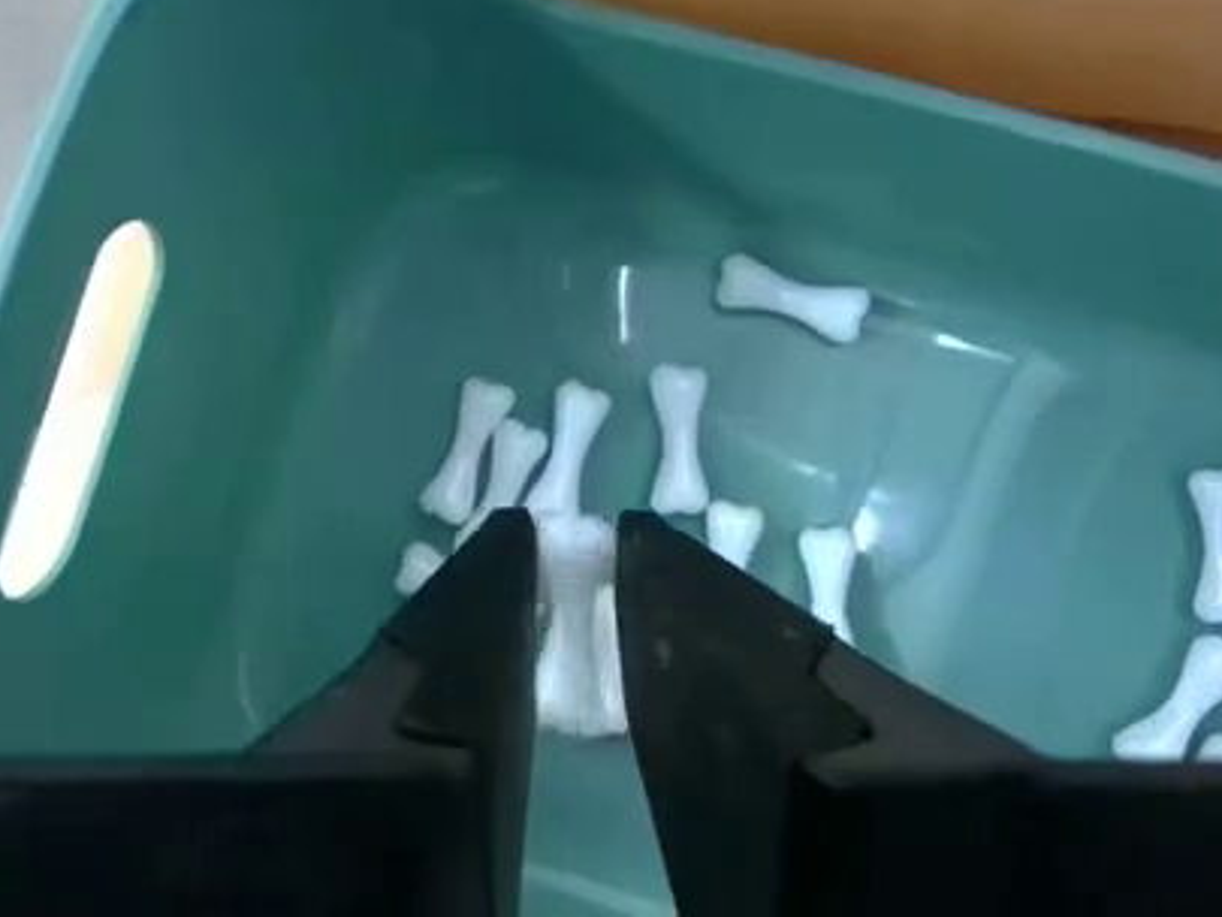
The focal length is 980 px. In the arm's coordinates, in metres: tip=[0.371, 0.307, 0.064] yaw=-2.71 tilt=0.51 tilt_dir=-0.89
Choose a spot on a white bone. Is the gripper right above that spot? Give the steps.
White bone: at (568, 571)
Going straight down, the gripper lands at: (594, 544)
Error right in the image ~ -0.004 m
Error up in the image ~ -0.005 m
Image right, in the arm's axes = (cos(yaw), sin(yaw)) = (cos(-2.71), sin(-2.71)) = (-0.908, -0.418)
Image up, in the arm's axes = (-sin(yaw), cos(yaw)) = (0.418, -0.908)
Move = error right * image right + error up * image up = -0.004 * (-0.908, -0.418) + (-0.005) * (0.418, -0.908) = (0.002, 0.006) m
Goal = tip + move = (0.371, 0.307) + (0.002, 0.006) = (0.373, 0.313) m
Distance to move = sqrt(0.002**2 + 0.006**2) = 0.006 m
Lined up (within 0.02 m)? 0.006 < 0.02, so yes
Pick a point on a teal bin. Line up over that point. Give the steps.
Teal bin: at (270, 191)
Going straight down, the gripper lands at: (594, 544)
Error right in the image ~ -0.043 m
Error up in the image ~ 0.050 m
Image right, in the arm's axes = (cos(yaw), sin(yaw)) = (cos(-2.71), sin(-2.71)) = (-0.908, -0.418)
Image up, in the arm's axes = (-sin(yaw), cos(yaw)) = (0.418, -0.908)
Move = error right * image right + error up * image up = -0.043 * (-0.908, -0.418) + 0.050 * (0.418, -0.908) = (0.060, -0.027) m
Goal = tip + move = (0.371, 0.307) + (0.060, -0.027) = (0.431, 0.280) m
Distance to move = sqrt(0.060**2 + (-0.027)**2) = 0.066 m
Lined up before the move (within 0.02 m)? 0.066 >= 0.02, so no
